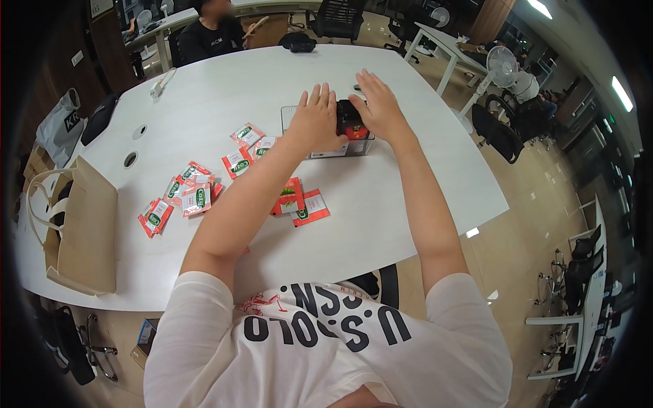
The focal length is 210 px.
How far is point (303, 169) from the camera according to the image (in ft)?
1.574

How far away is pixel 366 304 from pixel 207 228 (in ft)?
0.868

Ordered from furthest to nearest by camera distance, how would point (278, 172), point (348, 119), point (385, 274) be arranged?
1. point (385, 274)
2. point (348, 119)
3. point (278, 172)

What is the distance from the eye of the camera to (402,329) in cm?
23.8

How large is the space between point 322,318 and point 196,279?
0.191 m

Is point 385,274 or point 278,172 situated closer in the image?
point 278,172

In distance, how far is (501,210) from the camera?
53.0 cm

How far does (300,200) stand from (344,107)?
9.00 inches

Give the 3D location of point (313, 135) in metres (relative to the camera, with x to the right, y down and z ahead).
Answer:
(-0.027, -0.112, 0.331)

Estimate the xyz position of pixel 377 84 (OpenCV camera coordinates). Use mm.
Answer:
(99, -250, 382)

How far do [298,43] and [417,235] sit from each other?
0.842 meters

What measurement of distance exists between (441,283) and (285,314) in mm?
251

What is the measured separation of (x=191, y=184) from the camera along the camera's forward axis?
15.25 inches

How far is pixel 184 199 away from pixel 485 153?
2.094 metres

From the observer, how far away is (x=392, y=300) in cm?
50.3

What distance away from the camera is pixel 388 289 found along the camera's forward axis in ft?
1.685

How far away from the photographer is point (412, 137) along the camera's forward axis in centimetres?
36.3

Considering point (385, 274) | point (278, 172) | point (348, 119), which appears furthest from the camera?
point (385, 274)

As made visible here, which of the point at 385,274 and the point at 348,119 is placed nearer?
the point at 348,119

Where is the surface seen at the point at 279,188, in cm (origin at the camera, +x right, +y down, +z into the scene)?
(-7.9, -2.3, 31.8)

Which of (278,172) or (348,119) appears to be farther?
(348,119)

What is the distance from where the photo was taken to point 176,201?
37.4 cm

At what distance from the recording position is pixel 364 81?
1.248 ft
